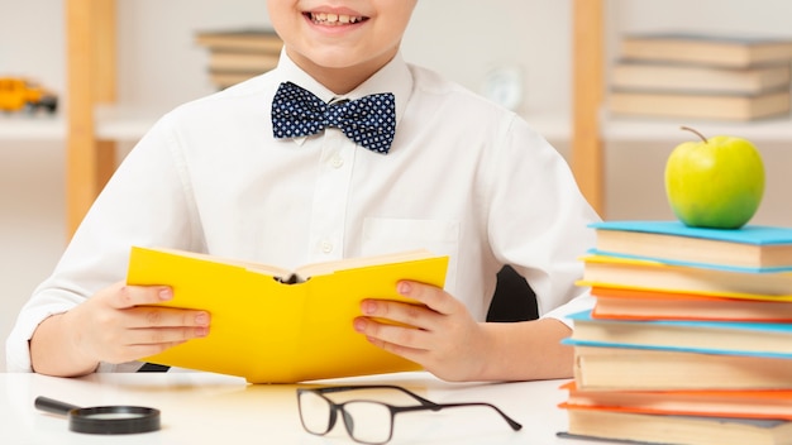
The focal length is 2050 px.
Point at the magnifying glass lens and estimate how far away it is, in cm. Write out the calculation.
Position in the image: (114, 415)
Edges: (82, 416), (147, 415)
Size in pixels = sqrt((147 - 82)^2 + (416 - 415)^2) = 65 px
Actual size: about 4.7 cm
Depth = focal length * actual size / size in pixels = 2050 * 4.7 / 65 = 148.2 cm
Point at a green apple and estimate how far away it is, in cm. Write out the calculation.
Position in the image: (715, 181)
Edges: (666, 181), (763, 182)
Size in pixels = sqrt((763 - 666)^2 + (182 - 181)^2) = 97 px
Actual size: about 6.9 cm
Depth = focal length * actual size / size in pixels = 2050 * 6.9 / 97 = 145.8 cm
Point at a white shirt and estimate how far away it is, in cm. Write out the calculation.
Position in the image: (335, 196)
Edges: (92, 206), (573, 186)
Size in pixels = sqrt((573 - 92)^2 + (206 - 186)^2) = 481 px
Actual size: about 44.5 cm
Depth = focal length * actual size / size in pixels = 2050 * 44.5 / 481 = 189.7 cm
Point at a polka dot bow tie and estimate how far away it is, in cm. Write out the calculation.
Position in the image: (339, 115)
Edges: (272, 109), (395, 124)
Size in pixels = sqrt((395 - 272)^2 + (124 - 109)^2) = 124 px
Actual size: about 11.3 cm
Depth = focal length * actual size / size in pixels = 2050 * 11.3 / 124 = 186.8 cm
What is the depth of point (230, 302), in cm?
155.4
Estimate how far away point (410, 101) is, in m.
1.924
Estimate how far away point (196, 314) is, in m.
1.566
